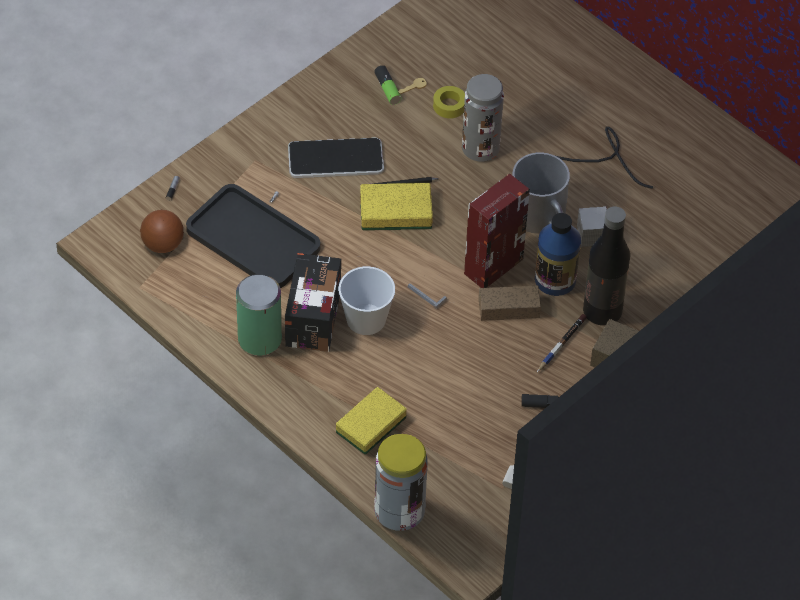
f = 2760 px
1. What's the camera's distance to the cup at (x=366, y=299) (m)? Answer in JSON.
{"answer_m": 4.19}
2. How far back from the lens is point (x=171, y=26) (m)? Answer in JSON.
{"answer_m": 5.71}
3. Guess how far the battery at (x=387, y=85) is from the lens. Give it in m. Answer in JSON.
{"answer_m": 4.44}
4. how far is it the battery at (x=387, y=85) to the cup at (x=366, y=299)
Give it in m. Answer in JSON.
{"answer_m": 0.43}
